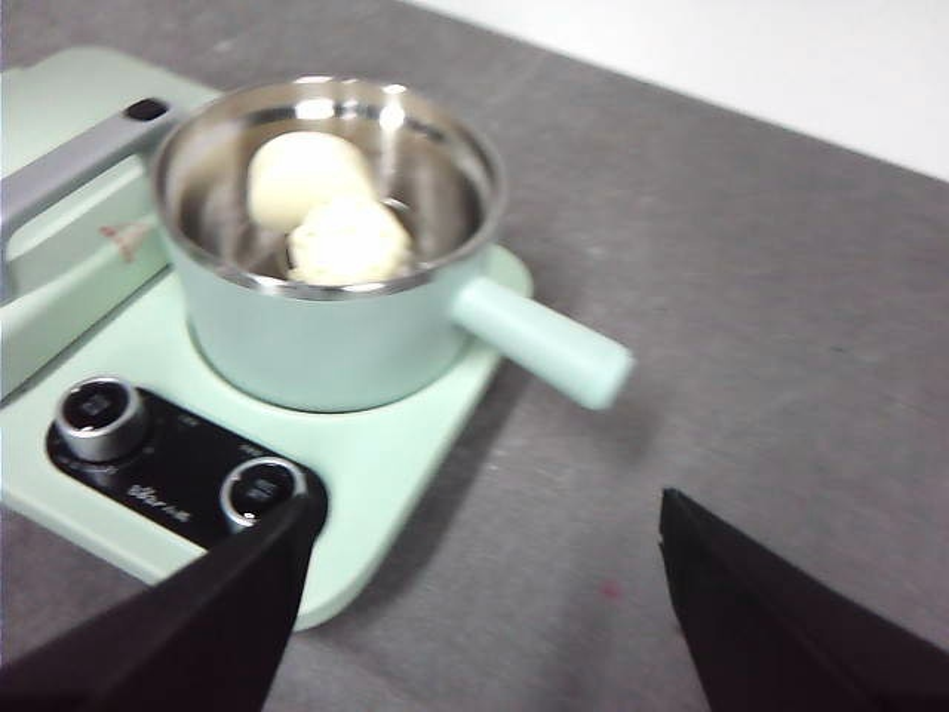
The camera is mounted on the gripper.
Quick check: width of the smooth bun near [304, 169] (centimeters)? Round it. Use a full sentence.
The smooth bun near [304, 169] is roughly 4 centimetres across.
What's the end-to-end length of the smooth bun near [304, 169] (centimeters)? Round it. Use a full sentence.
The true length of the smooth bun near [304, 169], not its pixel size, is 6 centimetres.
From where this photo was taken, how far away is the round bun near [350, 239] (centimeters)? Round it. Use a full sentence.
The round bun near [350, 239] lies at roughly 31 centimetres from the camera.
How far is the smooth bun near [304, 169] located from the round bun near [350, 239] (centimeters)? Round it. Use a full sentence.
Between the smooth bun near [304, 169] and the round bun near [350, 239], the distance is 5 centimetres.
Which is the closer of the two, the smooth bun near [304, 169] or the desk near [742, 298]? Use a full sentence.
Measured from the camera, the closer of the smooth bun near [304, 169] and the desk near [742, 298] is the smooth bun.
